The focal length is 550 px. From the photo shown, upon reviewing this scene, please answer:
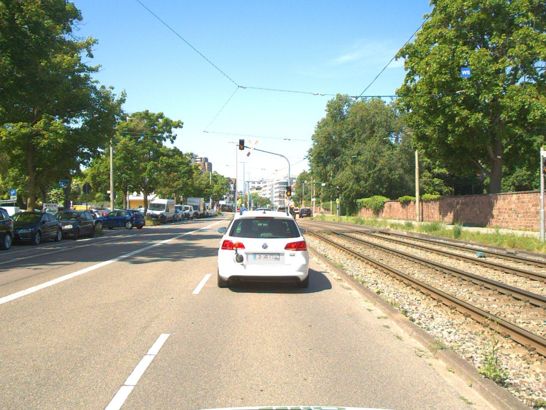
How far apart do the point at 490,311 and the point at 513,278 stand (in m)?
5.00

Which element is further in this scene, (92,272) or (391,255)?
(391,255)

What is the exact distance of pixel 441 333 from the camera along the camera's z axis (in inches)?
257

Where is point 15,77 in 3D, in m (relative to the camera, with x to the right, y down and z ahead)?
(-11.72, -5.55, 25.07)

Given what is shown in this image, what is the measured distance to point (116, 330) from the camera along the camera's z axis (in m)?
6.82

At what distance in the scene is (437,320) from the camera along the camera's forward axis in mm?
7555

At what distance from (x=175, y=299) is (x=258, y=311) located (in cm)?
174

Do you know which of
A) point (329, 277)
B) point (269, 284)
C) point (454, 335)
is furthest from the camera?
point (329, 277)

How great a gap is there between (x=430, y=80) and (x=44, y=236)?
72.1 ft

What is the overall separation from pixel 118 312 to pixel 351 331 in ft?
11.1

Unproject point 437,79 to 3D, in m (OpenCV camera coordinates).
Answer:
(9.46, -6.89, 31.61)

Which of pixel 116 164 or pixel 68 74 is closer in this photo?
pixel 68 74

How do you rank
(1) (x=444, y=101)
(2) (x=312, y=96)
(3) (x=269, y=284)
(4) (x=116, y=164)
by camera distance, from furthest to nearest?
(4) (x=116, y=164) > (1) (x=444, y=101) > (2) (x=312, y=96) > (3) (x=269, y=284)

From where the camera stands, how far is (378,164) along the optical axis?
78.3 metres

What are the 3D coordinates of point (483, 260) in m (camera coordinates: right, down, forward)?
(5.89, 1.49, 15.46)

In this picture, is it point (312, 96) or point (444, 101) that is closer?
point (312, 96)

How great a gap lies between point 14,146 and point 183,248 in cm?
1565

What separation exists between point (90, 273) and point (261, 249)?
4.88 meters

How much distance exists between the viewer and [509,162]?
116 ft

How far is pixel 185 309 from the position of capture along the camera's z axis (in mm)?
8271

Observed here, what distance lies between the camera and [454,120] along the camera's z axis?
31261mm

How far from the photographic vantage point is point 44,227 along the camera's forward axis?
2510 cm

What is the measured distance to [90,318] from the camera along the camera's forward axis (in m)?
7.53
